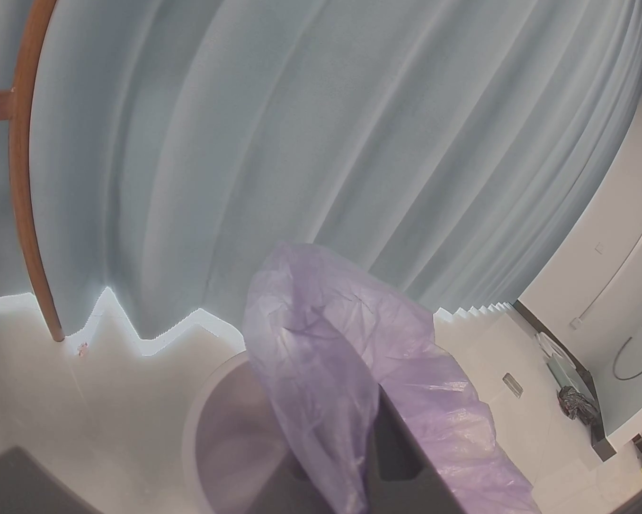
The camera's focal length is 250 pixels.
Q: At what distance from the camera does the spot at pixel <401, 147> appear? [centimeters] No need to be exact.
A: It's 39 cm away.
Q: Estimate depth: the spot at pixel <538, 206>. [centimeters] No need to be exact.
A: Around 80 cm.
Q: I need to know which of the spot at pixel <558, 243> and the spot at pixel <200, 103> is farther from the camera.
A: I think the spot at pixel <558, 243>.
